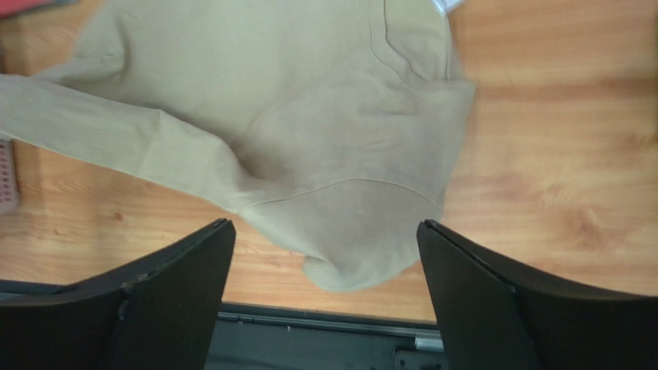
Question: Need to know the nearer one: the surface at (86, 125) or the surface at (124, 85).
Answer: the surface at (86, 125)

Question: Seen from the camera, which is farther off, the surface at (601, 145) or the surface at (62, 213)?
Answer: the surface at (62, 213)

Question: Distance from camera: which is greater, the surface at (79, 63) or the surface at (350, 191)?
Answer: the surface at (79, 63)

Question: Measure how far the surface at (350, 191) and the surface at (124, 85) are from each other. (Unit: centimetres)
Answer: roughly 35.7 cm

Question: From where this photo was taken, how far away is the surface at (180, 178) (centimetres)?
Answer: roughly 37.0 cm

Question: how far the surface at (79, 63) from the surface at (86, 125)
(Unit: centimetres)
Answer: roughly 14.9 cm

